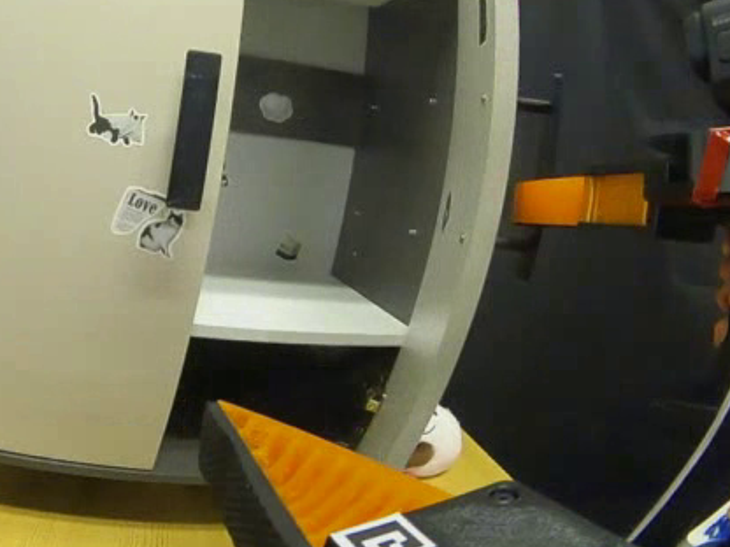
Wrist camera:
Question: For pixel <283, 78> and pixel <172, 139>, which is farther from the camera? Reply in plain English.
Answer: The more distant is pixel <283, 78>.

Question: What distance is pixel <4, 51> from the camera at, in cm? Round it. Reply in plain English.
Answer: It's roughly 37 centimetres from the lens.

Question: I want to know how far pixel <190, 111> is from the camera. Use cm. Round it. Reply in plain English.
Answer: Roughly 42 centimetres.

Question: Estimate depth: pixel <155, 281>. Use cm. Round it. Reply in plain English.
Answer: About 49 centimetres.

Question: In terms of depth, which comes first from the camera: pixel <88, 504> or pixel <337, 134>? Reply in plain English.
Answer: Should be pixel <88, 504>.

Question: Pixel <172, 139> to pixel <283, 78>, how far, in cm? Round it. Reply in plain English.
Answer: Roughly 37 centimetres.

